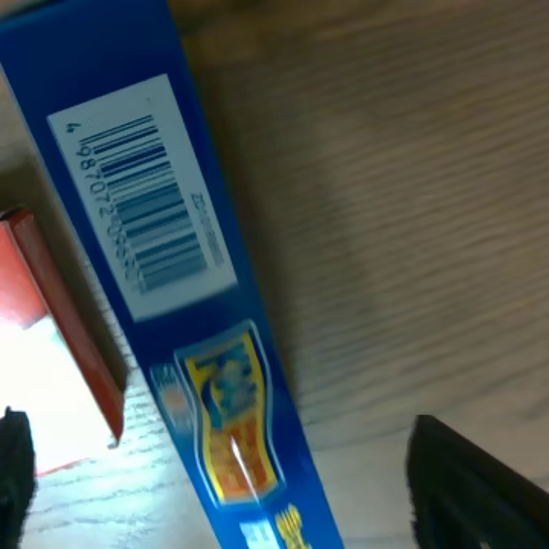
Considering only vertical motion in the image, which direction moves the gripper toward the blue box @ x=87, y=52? up
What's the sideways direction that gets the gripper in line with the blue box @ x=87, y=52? left
